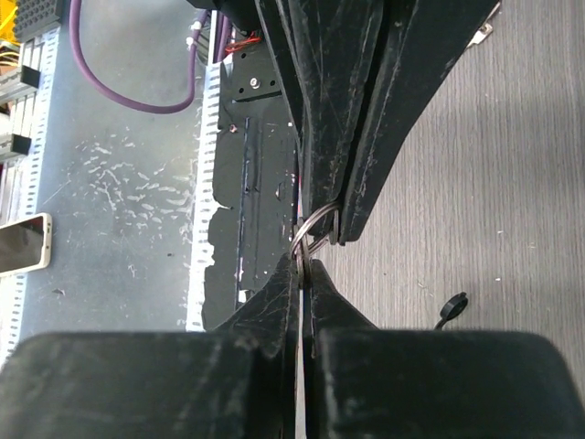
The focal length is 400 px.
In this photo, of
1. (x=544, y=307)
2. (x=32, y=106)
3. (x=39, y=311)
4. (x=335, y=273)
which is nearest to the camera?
(x=544, y=307)

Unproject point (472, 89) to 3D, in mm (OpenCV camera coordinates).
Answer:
(143, -104, 307)

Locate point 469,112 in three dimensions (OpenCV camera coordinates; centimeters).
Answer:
(14.0, -8.5, 30.6)

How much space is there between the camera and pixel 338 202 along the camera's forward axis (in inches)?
4.23

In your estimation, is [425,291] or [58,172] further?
[58,172]

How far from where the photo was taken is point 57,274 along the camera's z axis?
0.564m

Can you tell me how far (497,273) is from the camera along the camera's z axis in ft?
0.919

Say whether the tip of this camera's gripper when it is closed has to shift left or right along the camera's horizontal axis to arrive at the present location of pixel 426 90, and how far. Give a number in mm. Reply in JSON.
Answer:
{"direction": "right", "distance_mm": 24}

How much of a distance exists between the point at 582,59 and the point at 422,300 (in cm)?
20.9

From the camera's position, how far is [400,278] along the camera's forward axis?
317 millimetres

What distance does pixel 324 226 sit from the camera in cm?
11.1

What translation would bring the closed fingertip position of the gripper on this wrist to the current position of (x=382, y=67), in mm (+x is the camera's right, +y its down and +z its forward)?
(14, -48, -70)

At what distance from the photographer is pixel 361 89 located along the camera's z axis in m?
0.082

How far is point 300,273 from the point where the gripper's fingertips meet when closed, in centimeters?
2.5

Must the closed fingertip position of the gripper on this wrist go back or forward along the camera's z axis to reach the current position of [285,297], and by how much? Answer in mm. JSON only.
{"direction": "back", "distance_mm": 48}

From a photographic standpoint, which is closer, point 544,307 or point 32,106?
point 544,307

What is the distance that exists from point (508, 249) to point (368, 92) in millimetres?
244

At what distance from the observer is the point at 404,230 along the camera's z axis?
1.051 ft

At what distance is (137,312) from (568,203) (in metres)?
0.442

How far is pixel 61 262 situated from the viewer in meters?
0.562

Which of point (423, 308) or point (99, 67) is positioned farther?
point (99, 67)

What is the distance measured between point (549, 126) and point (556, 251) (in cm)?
9.0

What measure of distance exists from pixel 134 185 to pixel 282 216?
8.87 inches

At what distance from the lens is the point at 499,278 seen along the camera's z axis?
0.279 metres

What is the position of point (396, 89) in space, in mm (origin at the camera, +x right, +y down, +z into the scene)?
(22, -27, 81)

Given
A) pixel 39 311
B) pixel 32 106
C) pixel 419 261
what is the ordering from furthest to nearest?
pixel 32 106
pixel 39 311
pixel 419 261

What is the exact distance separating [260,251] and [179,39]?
0.979 ft
